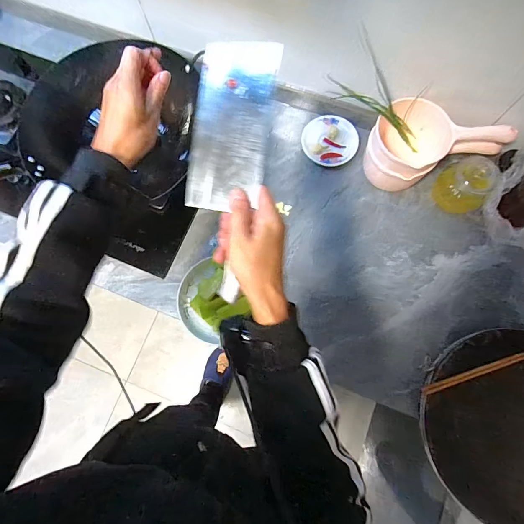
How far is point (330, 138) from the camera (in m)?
0.771
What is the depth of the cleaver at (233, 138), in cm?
38.5
